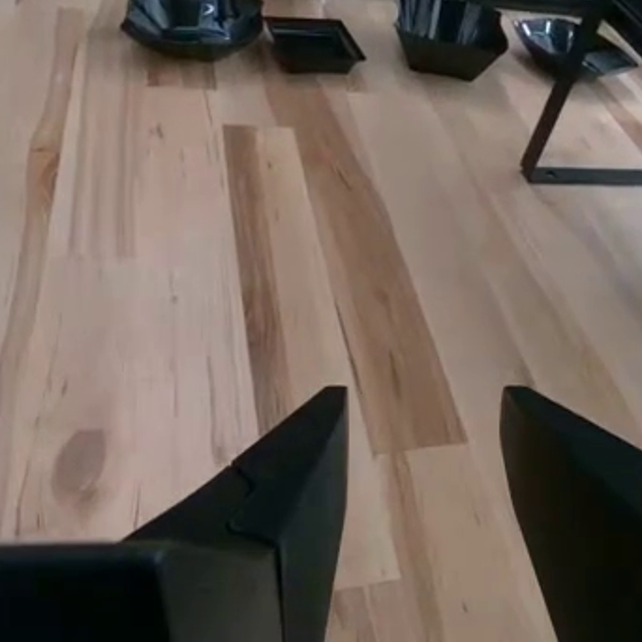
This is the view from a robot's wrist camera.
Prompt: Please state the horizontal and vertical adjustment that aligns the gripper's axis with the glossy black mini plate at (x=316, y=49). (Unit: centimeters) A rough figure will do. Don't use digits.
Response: Left six centimetres, up eight centimetres.

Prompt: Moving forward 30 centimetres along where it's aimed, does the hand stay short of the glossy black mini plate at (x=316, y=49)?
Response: Yes.

